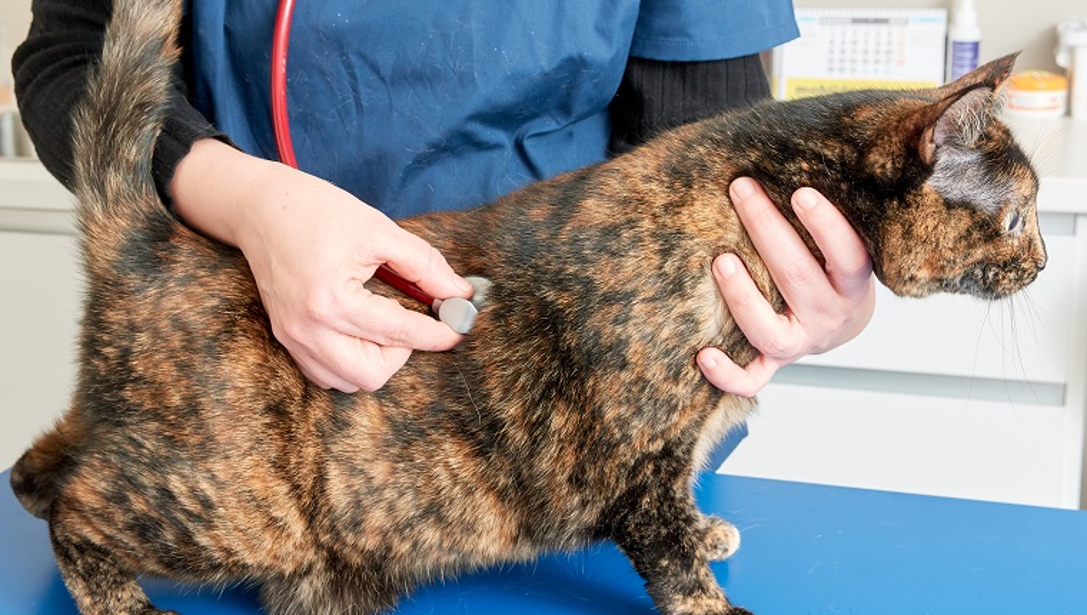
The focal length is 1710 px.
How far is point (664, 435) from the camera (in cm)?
95.7
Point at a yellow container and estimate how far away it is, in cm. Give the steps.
Position in the image: (1036, 95)
Endpoints: (1007, 97), (1067, 93)
Size in the image = √((1067 - 1007)² + (97 - 93)²) = 60 px
True size ≈ 6.5 cm
Depth = focal length · true size / size in the image = 1710 · 6.5 / 60 = 185.2 cm
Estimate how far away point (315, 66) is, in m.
1.092
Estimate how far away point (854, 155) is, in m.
0.967
